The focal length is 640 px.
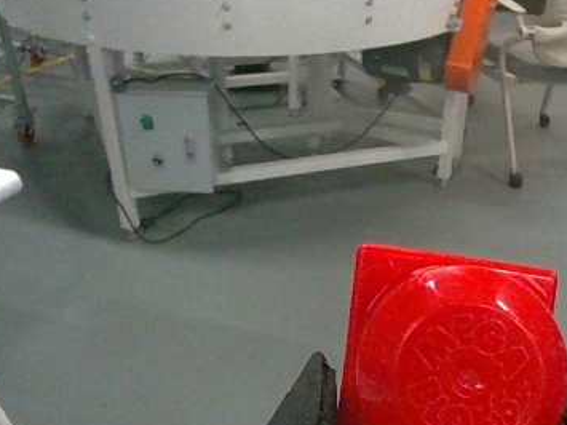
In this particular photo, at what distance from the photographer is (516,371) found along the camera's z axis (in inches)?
2.96

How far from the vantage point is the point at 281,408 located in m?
0.08

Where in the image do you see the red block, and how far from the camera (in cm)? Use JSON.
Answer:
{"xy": [457, 365], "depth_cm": 7.6}

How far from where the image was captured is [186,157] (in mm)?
1938

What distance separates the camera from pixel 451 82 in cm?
199.7

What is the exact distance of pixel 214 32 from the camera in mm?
1685

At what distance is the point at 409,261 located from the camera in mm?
94

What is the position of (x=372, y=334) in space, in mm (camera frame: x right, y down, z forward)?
(11, 16, 82)

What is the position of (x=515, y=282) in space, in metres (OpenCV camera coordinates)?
(0.030, 0.009, 0.082)

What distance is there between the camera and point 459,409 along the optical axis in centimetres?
7.5

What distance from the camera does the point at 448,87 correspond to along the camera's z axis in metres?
2.01

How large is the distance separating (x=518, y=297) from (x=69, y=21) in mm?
1888
